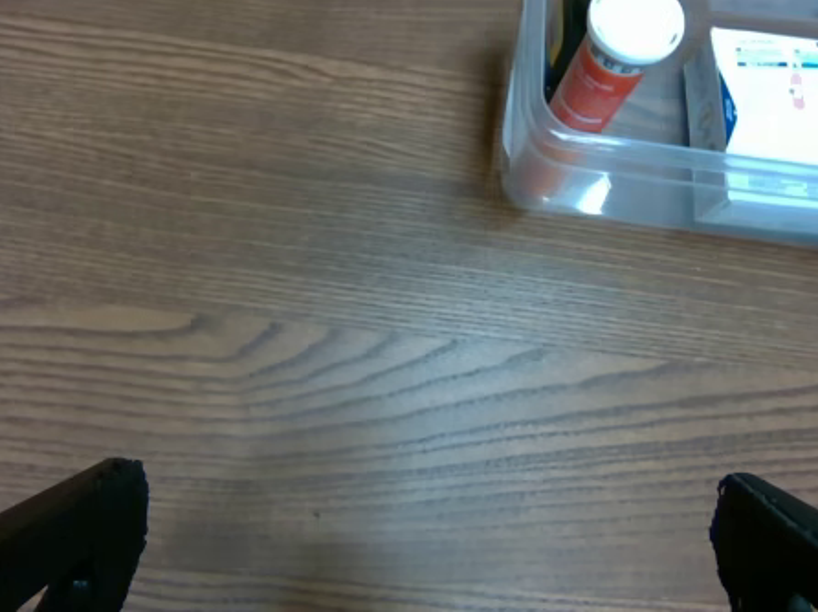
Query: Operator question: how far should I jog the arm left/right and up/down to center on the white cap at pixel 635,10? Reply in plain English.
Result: 7.3 cm to the right and 6.7 cm up to line up with the white cap at pixel 635,10.
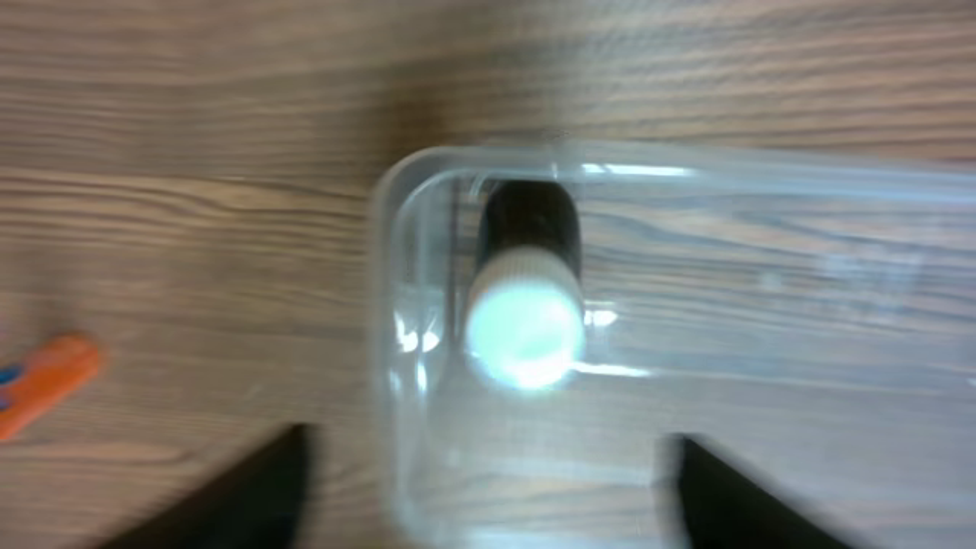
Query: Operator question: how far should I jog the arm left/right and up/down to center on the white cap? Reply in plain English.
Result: 0.8 cm to the right and 1.4 cm up to line up with the white cap.
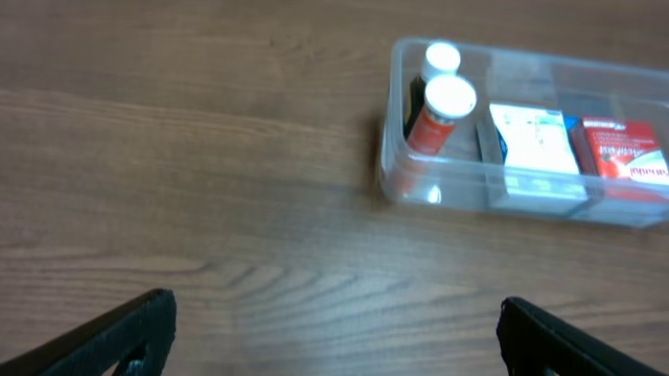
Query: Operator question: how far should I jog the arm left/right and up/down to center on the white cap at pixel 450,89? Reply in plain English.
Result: 7.7 cm to the right and 3.2 cm up to line up with the white cap at pixel 450,89.
